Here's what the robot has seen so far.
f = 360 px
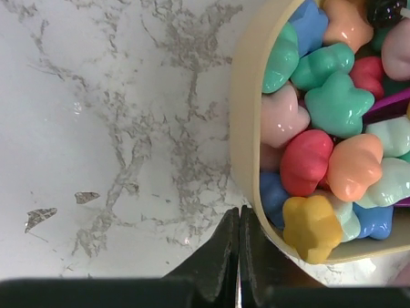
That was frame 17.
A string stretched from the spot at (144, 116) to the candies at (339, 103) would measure 3 inches.
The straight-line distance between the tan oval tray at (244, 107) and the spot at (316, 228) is 2 inches.
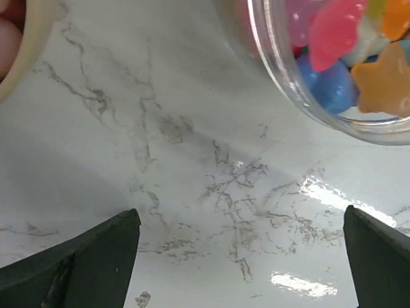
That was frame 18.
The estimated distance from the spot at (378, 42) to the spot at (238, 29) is 2 inches.
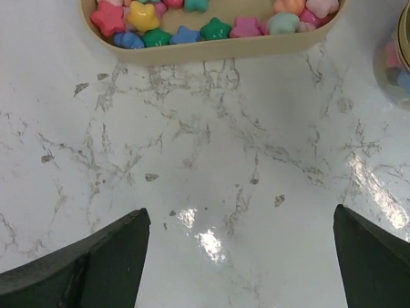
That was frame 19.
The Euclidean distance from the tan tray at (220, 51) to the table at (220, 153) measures 3 inches.
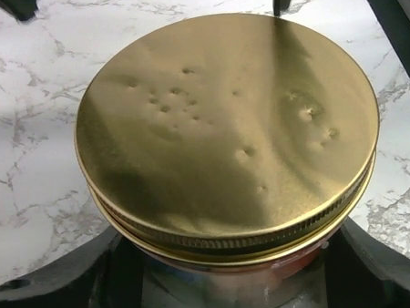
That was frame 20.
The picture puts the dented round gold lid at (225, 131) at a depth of 4 inches.
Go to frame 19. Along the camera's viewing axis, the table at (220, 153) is 11 inches out.
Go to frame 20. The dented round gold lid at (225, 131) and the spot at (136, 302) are 2 inches apart.
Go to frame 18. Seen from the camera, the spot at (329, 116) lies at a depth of 4 inches.
